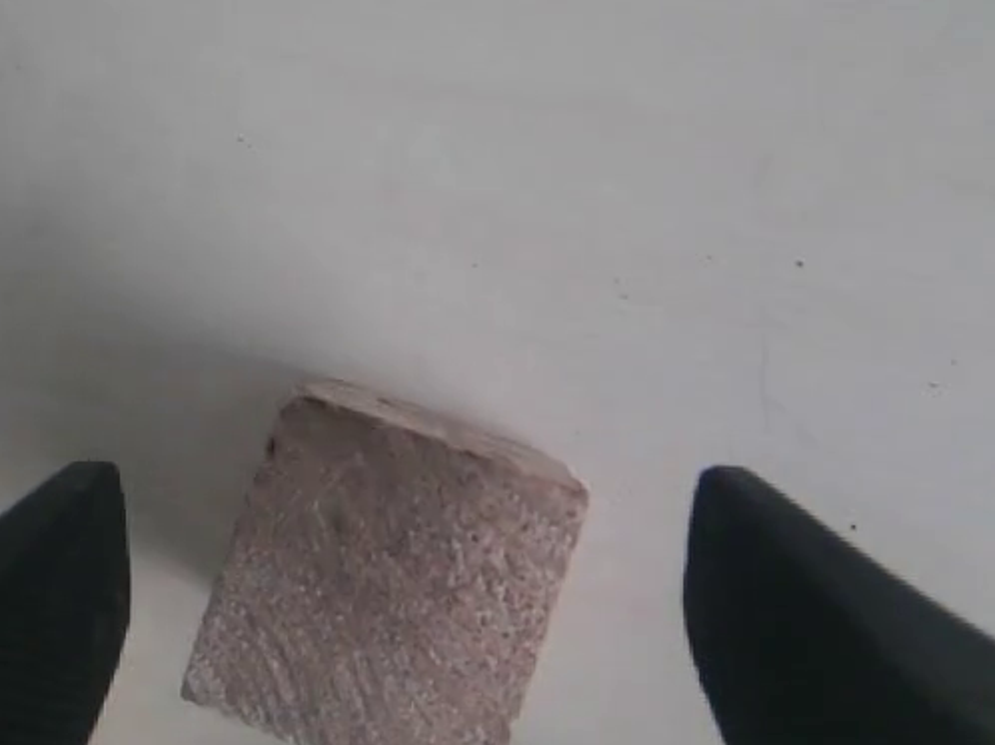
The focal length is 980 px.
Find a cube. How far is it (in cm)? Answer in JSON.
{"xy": [374, 626], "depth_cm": 14.2}
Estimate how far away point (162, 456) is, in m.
0.198
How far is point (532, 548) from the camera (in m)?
0.142
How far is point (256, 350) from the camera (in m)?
0.198
